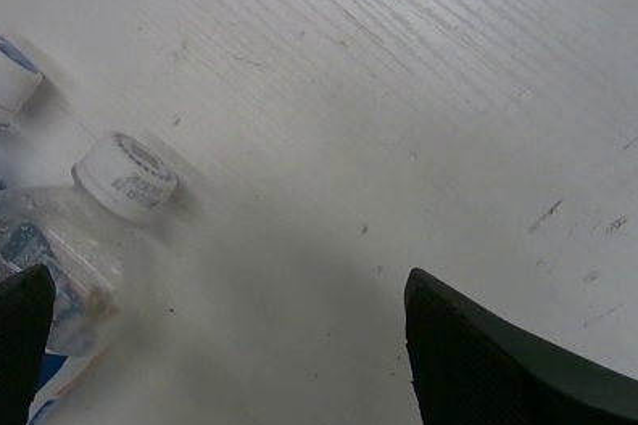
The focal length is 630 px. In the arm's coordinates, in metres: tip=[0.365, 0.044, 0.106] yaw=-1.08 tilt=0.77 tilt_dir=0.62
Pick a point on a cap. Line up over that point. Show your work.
Cap: at (121, 173)
Spot straight below the gripper: (266, 223)
Error right in the image ≈ -0.041 m
Error up in the image ≈ 0.021 m
Image right, in the arm's axes = (cos(yaw), sin(yaw)) = (cos(-1.08), sin(-1.08)) = (0.471, -0.882)
Image up, in the arm's axes = (-sin(yaw), cos(yaw)) = (0.882, 0.471)
Move = error right × image right + error up × image up = -0.041 × (0.471, -0.882) + 0.021 × (0.882, 0.471) = (-0.001, 0.046) m
New position = tip + move = (0.365, 0.044) + (-0.001, 0.046) = (0.364, 0.090) m
Length of the move = √((-0.001)² + 0.046²) = 0.046 m
Lined up before moving (within 0.02 m)? 0.046 ≥ 0.02, so no
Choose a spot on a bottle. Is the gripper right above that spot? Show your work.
Bottle: at (79, 229)
Spot straight below the gripper: (266, 223)
Error right in the image ≈ -0.071 m
Error up in the image ≈ -0.003 m
Image right, in the arm's axes = (cos(yaw), sin(yaw)) = (cos(-1.08), sin(-1.08)) = (0.471, -0.882)
Image up, in the arm's axes = (-sin(yaw), cos(yaw)) = (0.882, 0.471)
Move = error right × image right + error up × image up = -0.071 × (0.471, -0.882) + (-0.003) × (0.882, 0.471) = (-0.036, 0.061) m
New position = tip + move = (0.365, 0.044) + (-0.036, 0.061) = (0.329, 0.105) m
Length of the move = √((-0.036)² + 0.061²) = 0.071 m
Lined up (within 0.02 m)? 0.071 ≥ 0.02, so no
